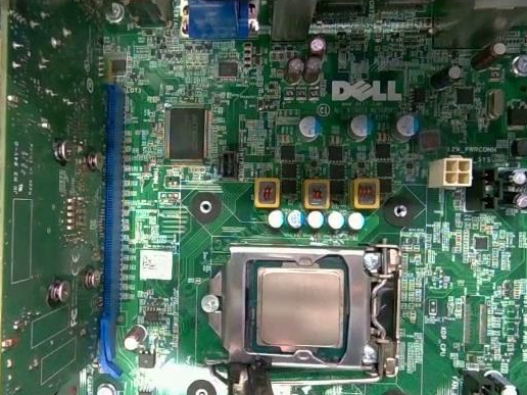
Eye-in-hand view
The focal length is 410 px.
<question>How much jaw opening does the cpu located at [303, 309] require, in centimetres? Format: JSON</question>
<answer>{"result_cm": 3.3}</answer>
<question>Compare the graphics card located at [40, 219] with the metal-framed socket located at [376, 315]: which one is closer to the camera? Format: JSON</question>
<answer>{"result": "graphics card"}</answer>
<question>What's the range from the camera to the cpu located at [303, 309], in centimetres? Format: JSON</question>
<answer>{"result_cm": 15.3}</answer>
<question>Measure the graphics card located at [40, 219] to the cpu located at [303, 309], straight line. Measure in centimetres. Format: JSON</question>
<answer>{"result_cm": 9.8}</answer>
